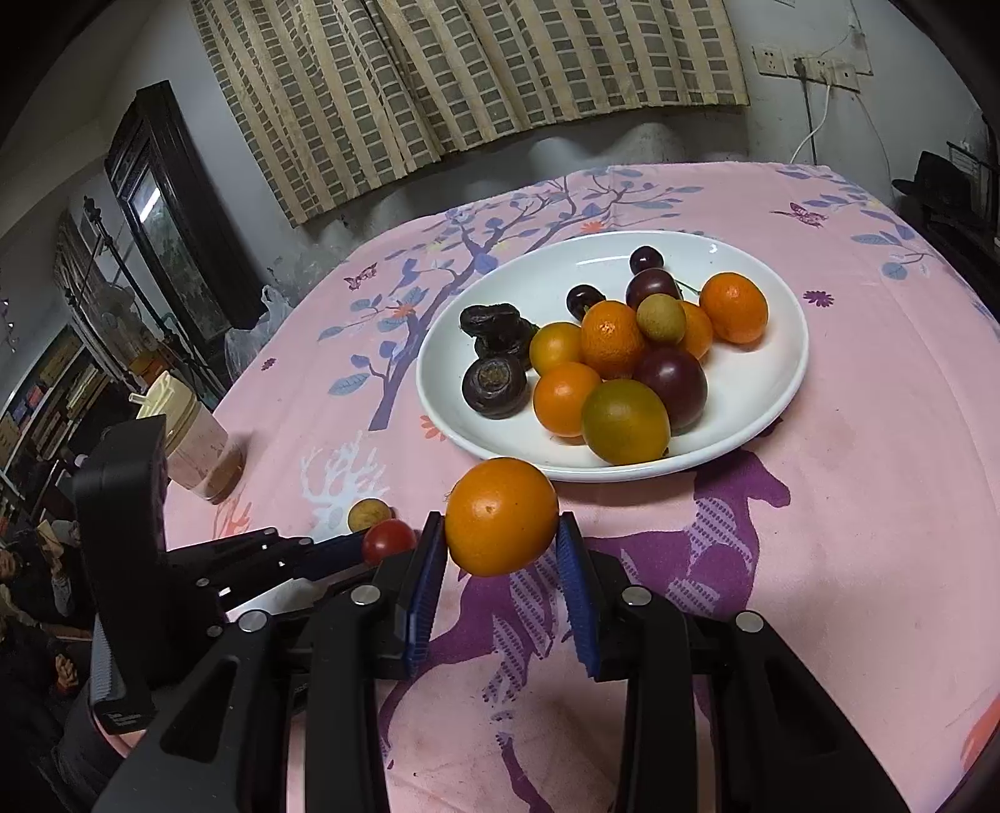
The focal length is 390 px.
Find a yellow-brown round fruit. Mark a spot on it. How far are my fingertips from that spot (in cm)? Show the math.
Where the fingertips would meet: pixel (505, 532), depth ≈ 12.9 cm
Yellow-brown round fruit: pixel (626, 424), depth ≈ 15.0 cm
Ahead = object depth − fingertip depth = 15.0 − 12.9 = 2.1 cm
Right of the fingertips ≈ 4.9 cm
Down from the fingertips ≈ -3.7 cm
Straight-line distance = √(ahead² + right² + down²) = √(2.1² + 4.9² + (-3.7)²) = 6.5 cm
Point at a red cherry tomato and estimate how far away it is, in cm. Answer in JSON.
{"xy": [390, 537], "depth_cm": 18.0}
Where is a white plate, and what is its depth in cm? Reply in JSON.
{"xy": [751, 385], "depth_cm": 18.4}
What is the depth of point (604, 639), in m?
0.069
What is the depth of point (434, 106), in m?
0.689
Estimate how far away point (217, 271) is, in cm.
111.7
